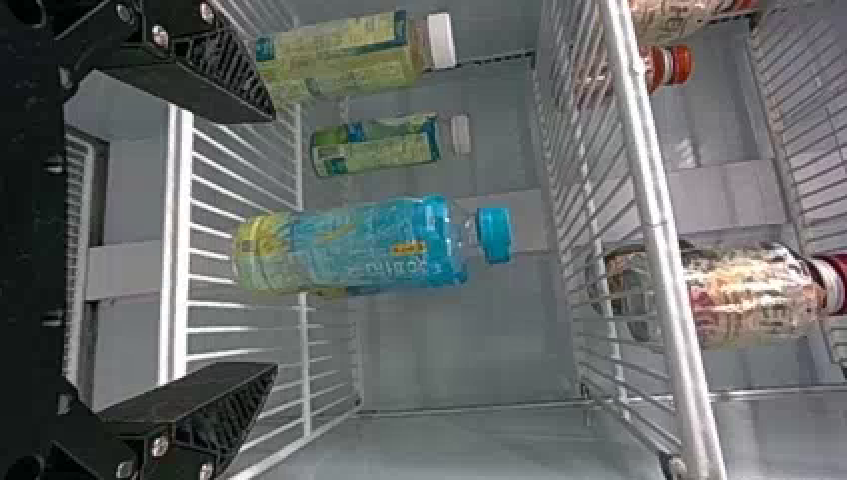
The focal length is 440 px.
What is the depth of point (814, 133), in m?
0.500
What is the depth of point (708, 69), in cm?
59.4
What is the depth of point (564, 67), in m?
0.410
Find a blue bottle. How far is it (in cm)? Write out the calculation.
Location: (366, 249)
Opposite edges: (235, 261), (509, 233)
Size in pixels = sqrt((509 - 235)^2 + (261 - 233)^2) = 275 px
Actual size ≈ 20.0 cm
Distance from the camera = focal length * actual size / size in pixels = 440 * 20.0 / 275 = 32.0 cm
